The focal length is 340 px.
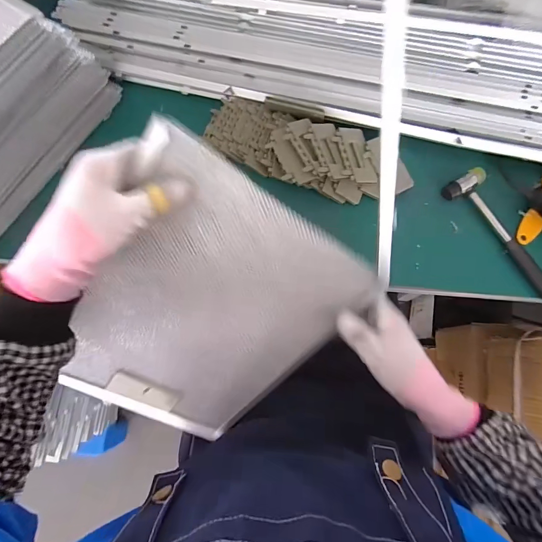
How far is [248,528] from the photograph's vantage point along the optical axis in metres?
0.209

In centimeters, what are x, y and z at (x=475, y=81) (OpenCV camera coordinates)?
(30.2, -27.8, 49.0)

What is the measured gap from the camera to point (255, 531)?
207 mm

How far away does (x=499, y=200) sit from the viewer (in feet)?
1.590

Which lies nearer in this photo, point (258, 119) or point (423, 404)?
point (423, 404)

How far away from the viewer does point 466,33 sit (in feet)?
1.526

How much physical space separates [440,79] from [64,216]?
0.540 meters

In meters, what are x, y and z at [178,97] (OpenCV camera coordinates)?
(-0.146, -0.279, 0.566)

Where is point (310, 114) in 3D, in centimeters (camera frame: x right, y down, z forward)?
(5.9, -22.6, 49.6)

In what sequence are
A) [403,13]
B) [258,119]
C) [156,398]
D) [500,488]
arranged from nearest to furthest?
[403,13]
[500,488]
[156,398]
[258,119]

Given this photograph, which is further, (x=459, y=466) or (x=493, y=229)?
(x=493, y=229)

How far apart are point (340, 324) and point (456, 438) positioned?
0.150 meters

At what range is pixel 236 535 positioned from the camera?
0.678ft

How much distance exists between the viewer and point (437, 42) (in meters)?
0.489

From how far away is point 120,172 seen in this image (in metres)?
0.297

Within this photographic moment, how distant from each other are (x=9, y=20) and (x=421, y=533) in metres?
0.613

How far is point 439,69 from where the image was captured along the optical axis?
504 millimetres

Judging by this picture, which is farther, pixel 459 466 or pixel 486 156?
pixel 486 156

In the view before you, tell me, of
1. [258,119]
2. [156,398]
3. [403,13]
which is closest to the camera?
[403,13]

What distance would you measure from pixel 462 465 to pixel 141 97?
651mm

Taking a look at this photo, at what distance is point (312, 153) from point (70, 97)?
347 mm

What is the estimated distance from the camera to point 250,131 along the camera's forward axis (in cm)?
50.4

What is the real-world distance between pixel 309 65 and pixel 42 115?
0.381 meters
